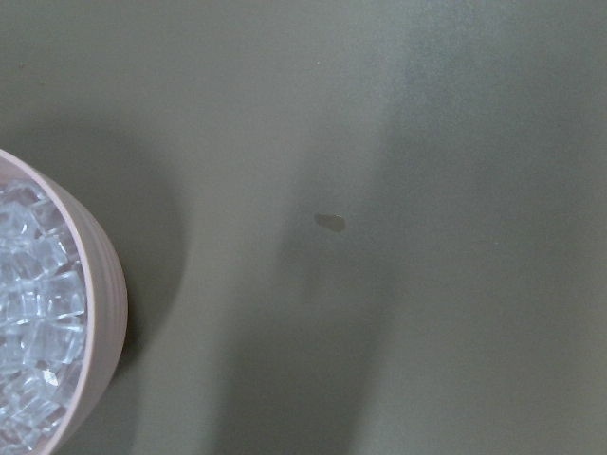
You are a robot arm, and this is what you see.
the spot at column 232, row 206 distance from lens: 0.32 metres
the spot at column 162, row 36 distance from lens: 0.34 metres
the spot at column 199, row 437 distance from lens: 0.30 metres
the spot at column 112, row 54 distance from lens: 0.34 metres
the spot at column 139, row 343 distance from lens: 0.31 metres
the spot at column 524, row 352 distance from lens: 0.28 metres
